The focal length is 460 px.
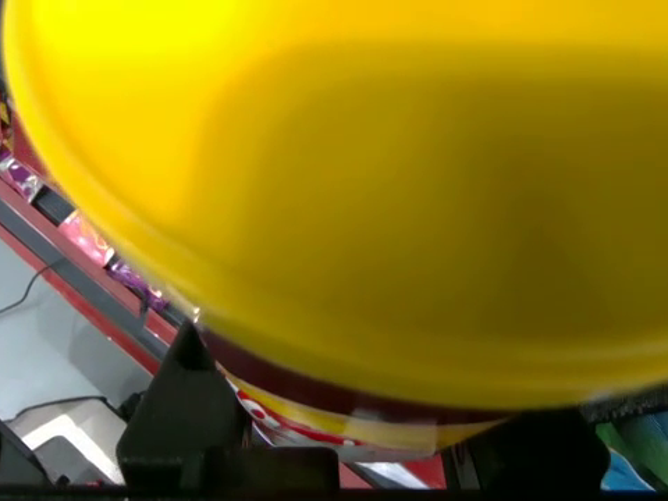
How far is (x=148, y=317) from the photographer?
68.0cm

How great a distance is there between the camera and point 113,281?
2.246 ft

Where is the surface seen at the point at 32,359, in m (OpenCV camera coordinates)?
(-0.694, 0.253, 1.022)

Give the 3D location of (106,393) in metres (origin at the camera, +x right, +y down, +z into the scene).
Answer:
(-0.511, 0.322, 1.008)

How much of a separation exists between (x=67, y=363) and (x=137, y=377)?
0.168 metres

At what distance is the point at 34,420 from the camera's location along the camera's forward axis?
3.104 ft

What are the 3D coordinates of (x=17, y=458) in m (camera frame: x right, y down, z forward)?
(-0.307, 0.202, 0.429)

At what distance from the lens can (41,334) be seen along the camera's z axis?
3.426 ft

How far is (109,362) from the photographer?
3.384ft

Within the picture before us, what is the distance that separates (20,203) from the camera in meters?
0.733

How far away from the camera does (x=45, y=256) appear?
1.075 metres

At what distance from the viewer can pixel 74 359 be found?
102.9 centimetres

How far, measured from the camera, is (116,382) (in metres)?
1.018
